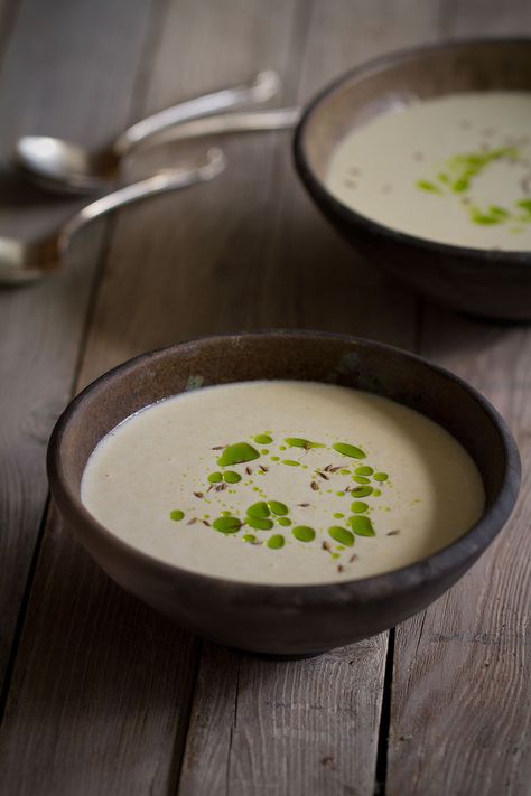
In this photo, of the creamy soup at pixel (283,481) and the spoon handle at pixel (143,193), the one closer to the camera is the creamy soup.
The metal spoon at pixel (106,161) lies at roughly 96.1 cm from the camera.
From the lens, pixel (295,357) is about 73.3 cm away.
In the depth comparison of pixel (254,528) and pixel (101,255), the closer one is pixel (254,528).
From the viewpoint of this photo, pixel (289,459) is 69.0 cm away.
